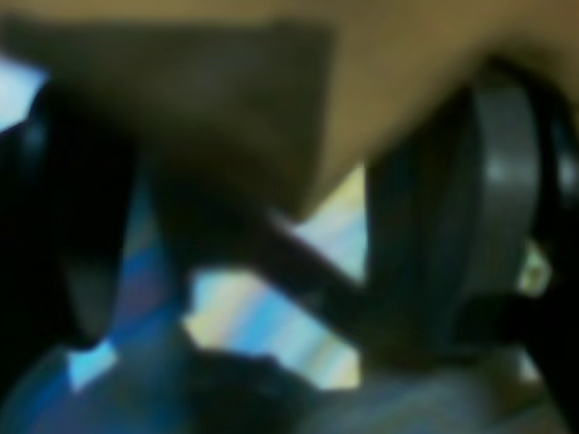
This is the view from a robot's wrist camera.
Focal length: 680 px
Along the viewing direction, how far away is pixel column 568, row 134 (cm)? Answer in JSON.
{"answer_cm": 8.7}

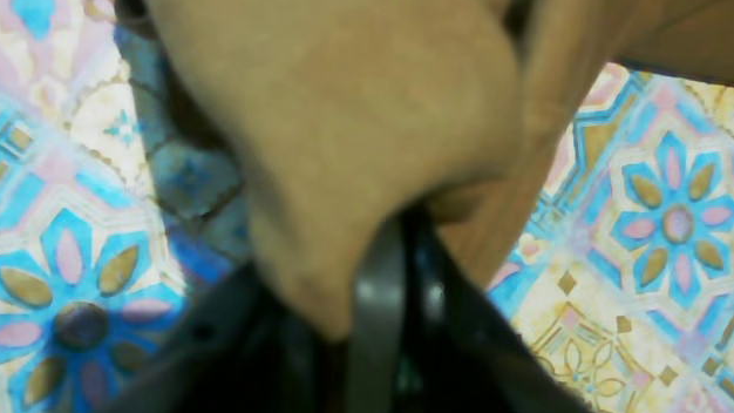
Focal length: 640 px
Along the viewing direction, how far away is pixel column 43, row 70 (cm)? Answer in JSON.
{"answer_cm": 21.5}

